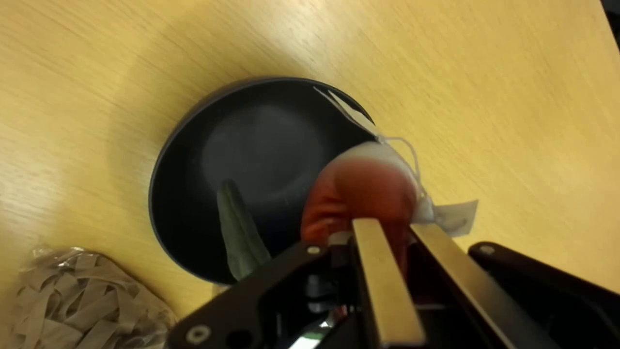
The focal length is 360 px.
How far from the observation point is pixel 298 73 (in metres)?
0.28

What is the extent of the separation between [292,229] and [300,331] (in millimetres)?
209

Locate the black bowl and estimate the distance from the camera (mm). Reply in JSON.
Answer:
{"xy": [264, 140], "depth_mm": 296}

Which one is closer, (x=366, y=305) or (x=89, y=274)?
(x=366, y=305)

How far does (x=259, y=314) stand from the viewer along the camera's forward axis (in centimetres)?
8.9

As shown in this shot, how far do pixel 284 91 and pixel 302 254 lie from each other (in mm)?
181

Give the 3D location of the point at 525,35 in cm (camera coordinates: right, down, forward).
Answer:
(20.3, -13.4, 33.7)

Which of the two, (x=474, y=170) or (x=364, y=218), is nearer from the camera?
(x=364, y=218)

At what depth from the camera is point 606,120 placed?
44.5 centimetres

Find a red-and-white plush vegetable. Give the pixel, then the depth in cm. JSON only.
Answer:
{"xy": [359, 186], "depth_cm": 14.9}

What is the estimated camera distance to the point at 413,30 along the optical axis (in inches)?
11.67

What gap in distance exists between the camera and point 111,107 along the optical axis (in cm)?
24.7

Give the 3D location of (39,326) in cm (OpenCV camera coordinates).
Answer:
(-18.6, 10.3, 24.4)

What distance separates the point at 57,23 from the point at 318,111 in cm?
17.9

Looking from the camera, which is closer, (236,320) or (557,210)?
(236,320)

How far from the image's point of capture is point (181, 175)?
26.3 cm

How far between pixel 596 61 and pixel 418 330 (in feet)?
1.48

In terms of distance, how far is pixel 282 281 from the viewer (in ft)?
0.33

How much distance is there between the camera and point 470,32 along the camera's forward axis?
12.44 inches
